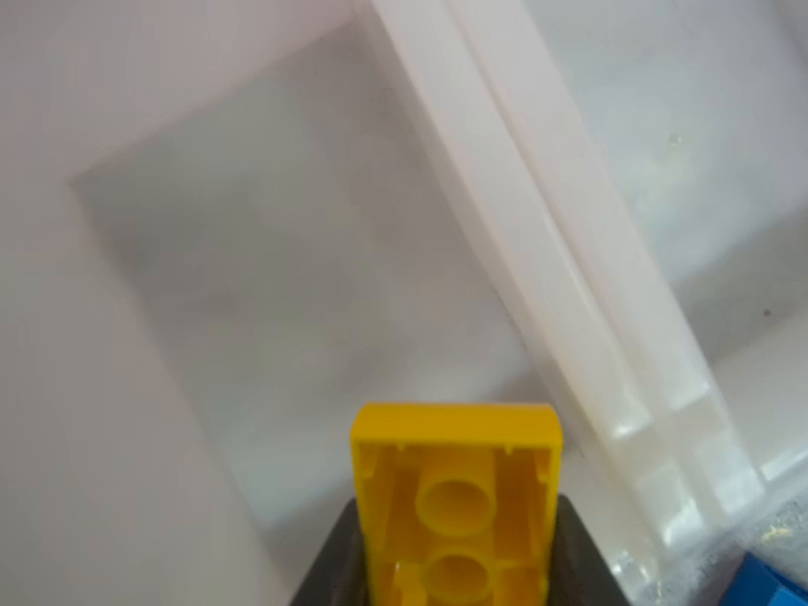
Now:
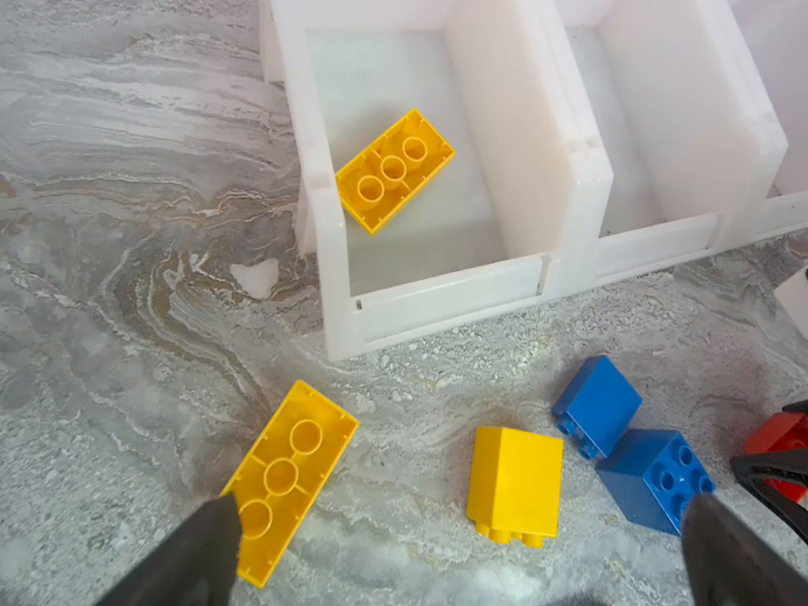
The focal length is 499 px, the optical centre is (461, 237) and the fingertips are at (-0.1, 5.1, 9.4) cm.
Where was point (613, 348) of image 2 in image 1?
[794, 520]
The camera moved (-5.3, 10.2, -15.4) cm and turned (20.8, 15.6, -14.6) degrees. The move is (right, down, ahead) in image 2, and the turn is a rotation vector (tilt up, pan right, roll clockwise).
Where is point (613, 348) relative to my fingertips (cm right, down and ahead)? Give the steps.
In image 1: (794, 520)
Lens distortion: small
Without the rotation = (794, 520) rotated by (-20.8, -15.6, 14.6) degrees = (585, 853)
Parallax in y = 853 - 348 = 505 px
Pixels from centre = 853 - 237 = 616 px
Depth = (focal length * move down - pixels from centre * move ahead) / parallax = (499 * 10.2 - 616 * (-15.4)) / 505 = (5089.8 - (-9486.4)) / 505 = 14576.2 / 505 = 28.9 cm
Right of the camera: about 8.8 cm
Down from the camera: about 6.0 cm
Offset = (right, down, depth) - fingertips = (8.8, 6.0, 28.9) - (-0.1, 5.1, 9.4) = (8.9, 0.9, 19.5) cm
Between the fingers? no
